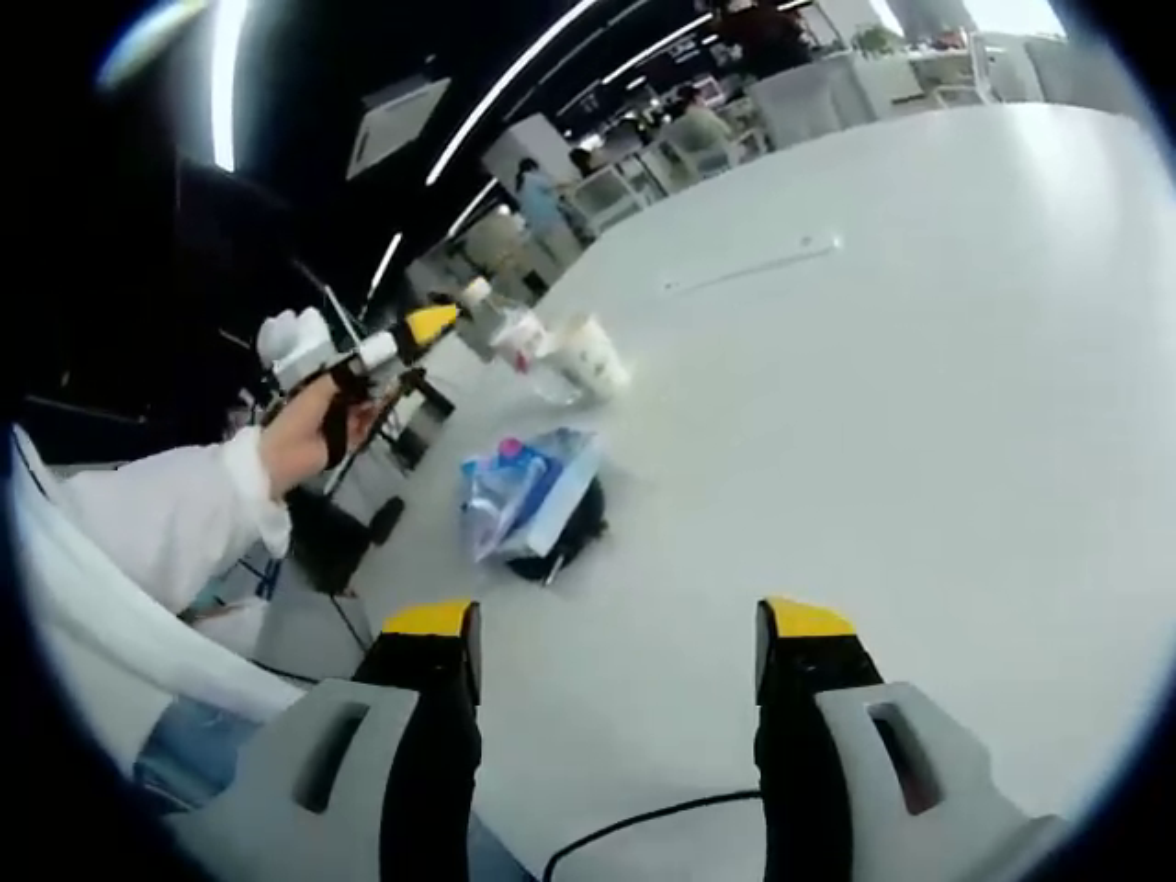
the white paper cup at pixel (585, 357) longest dimension:
9.3 cm
the white paper cup at pixel (585, 357) real width:
5.4 cm
camera-to-white paper cup at pixel (585, 357) distance:
36.8 cm
